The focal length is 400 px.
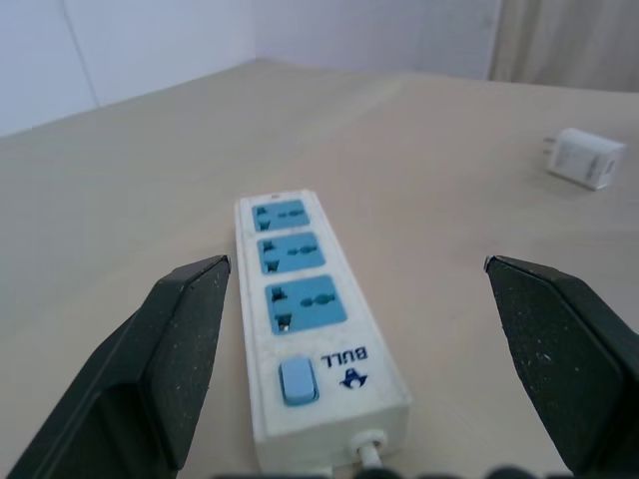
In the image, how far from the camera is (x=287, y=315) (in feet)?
0.578

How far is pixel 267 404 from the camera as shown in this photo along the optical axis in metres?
0.140

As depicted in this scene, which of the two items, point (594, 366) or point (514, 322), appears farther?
point (514, 322)

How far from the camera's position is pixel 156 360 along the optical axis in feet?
0.201

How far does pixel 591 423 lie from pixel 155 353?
73mm

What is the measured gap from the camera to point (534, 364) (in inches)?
3.23

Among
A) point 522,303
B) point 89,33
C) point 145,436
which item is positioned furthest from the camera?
point 89,33

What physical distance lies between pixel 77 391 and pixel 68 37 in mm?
654

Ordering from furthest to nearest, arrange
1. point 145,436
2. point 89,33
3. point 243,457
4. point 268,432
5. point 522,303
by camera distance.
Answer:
1. point 89,33
2. point 243,457
3. point 268,432
4. point 522,303
5. point 145,436

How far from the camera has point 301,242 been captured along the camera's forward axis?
221 millimetres

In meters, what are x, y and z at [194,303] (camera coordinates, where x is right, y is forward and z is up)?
(-0.025, 0.077, -0.012)

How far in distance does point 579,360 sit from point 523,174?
33.5cm

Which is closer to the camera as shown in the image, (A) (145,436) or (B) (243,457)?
(A) (145,436)

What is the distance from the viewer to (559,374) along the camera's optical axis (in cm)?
7.3

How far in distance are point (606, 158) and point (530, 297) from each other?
31.2 cm

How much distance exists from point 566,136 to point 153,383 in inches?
15.13

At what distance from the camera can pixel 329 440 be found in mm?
139

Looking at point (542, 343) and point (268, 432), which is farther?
point (268, 432)

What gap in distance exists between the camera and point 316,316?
174 mm

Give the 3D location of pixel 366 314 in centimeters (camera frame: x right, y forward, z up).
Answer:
(2.1, 17.2, -3.3)

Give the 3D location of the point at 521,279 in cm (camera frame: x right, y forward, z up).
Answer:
(4.4, 8.6, -0.9)

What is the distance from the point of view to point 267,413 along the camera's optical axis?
0.137 metres
